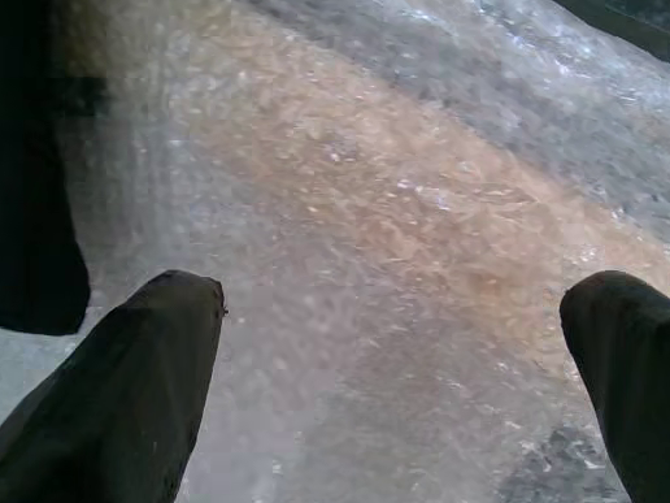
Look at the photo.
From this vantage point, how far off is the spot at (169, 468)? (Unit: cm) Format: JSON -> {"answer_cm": 7.8}
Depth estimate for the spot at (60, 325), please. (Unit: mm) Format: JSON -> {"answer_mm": 200}
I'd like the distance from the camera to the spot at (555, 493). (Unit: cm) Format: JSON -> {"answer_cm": 15.8}
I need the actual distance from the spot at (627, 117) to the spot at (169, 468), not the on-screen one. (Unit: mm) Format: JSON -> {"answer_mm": 147}
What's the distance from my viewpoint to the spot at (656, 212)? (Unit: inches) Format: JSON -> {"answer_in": 5.4}
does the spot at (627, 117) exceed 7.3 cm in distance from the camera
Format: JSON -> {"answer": true}
